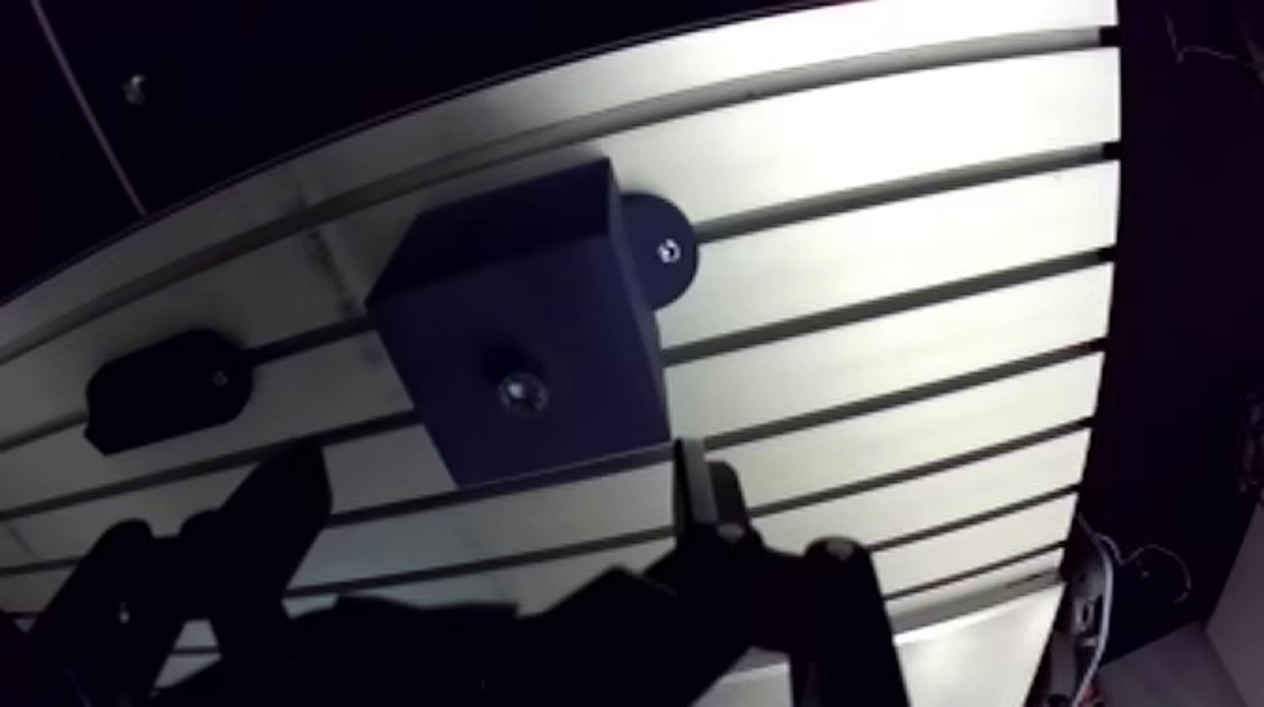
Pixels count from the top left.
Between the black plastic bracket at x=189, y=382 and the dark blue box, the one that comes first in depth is the dark blue box.
